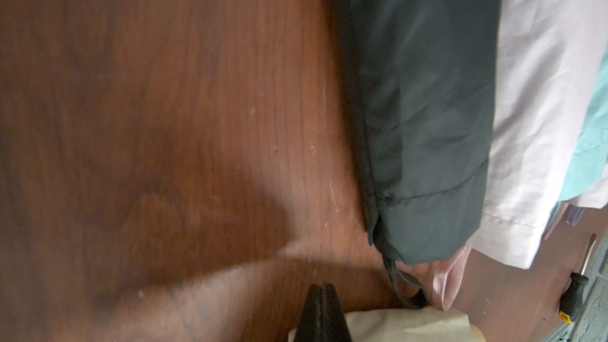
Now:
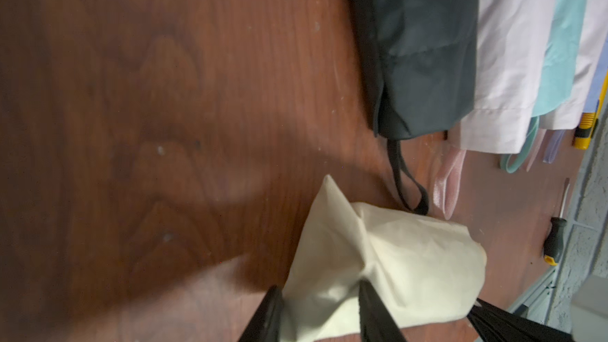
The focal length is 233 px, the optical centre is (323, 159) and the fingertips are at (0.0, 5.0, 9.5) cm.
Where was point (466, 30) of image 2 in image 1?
[475, 164]
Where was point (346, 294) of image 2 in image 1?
out of view
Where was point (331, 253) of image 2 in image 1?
out of view
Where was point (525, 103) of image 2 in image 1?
[539, 222]
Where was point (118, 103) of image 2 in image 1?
[99, 263]
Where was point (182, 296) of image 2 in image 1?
out of view
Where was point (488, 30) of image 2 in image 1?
[504, 142]
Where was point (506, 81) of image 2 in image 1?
[520, 196]
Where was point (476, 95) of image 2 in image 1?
[486, 201]
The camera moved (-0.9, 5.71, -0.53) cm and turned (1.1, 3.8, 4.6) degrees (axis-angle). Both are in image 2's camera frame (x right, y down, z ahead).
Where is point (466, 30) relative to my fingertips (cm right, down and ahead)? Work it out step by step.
In image 1: (475, 164)
Lens distortion: small
Corrected for the turn = (475, 164) rotated by (-1.1, -3.8, -4.6) degrees = (454, 157)
Parallax in y = 157 - 30 = 127 px
Pixels from centre = 157 - 159 = -2 px
Depth = (focal length × move down - pixels from centre × move ahead) / parallax = (233 × 5.71 - (-2) × (-0.53)) / 127 = (1330.43 - 1.06) / 127 = 1329.37 / 127 = 10.5 cm
Right of the camera ≈ 6.5 cm
Down from the camera ≈ -5.4 cm
From the fingertips = (right, down, depth) - fingertips = (6.5, -5.4, 10.5) - (0.0, 5.0, 9.5) = (6.5, -10.4, 1.0) cm
Is that point where the fingertips would close? no
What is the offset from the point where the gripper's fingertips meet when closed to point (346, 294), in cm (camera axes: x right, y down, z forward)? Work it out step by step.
In image 1: out of view, so can't triangulate
Depth by eye ≈ 9.2 cm
Right of the camera ≈ 0.9 cm
Down from the camera ≈ 5.0 cm
From the fingertips = (right, down, depth) - fingertips = (0.9, 5.0, 9.2) - (0.0, 5.0, 9.5) = (0.9, 0.0, -0.3) cm
Is that point where the fingertips would close? yes
